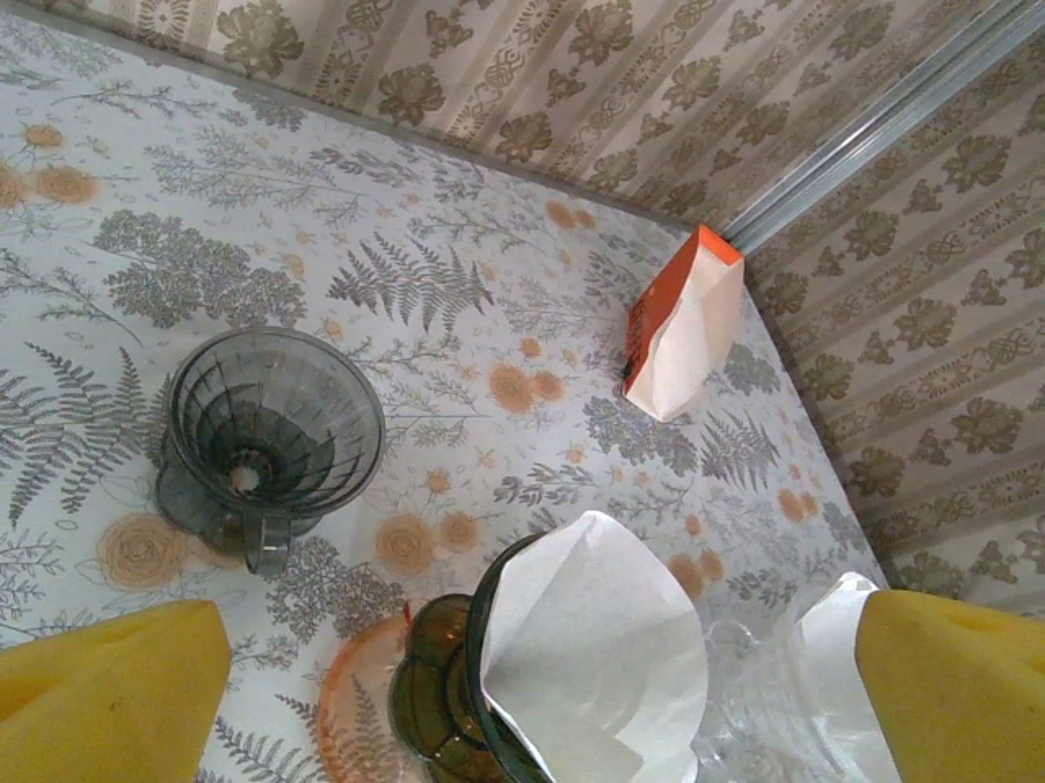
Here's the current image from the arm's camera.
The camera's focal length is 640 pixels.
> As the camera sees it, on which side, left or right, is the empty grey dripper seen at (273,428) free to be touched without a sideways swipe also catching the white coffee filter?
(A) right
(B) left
(B) left
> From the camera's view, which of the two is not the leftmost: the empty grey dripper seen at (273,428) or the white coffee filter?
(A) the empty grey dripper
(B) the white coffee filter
(B) the white coffee filter
